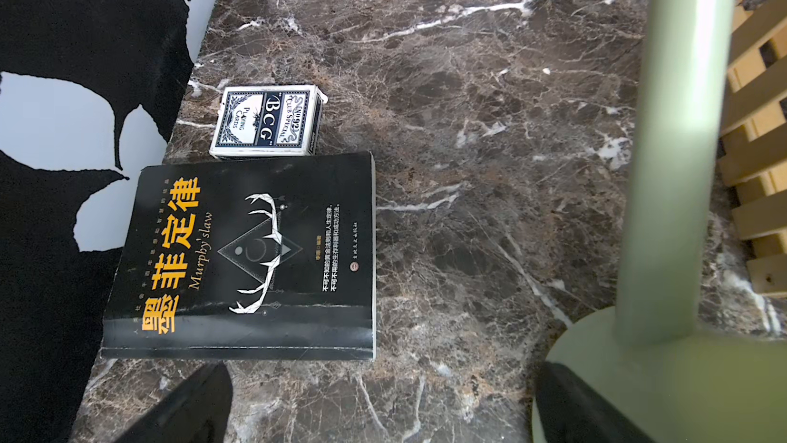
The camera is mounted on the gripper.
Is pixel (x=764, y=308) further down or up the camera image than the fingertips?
Up.
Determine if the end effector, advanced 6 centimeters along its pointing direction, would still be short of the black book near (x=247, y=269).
Yes.
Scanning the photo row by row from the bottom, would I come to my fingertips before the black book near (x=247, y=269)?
Yes.
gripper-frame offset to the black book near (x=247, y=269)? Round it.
Left by 10 centimeters; down by 7 centimeters; forward by 13 centimeters.
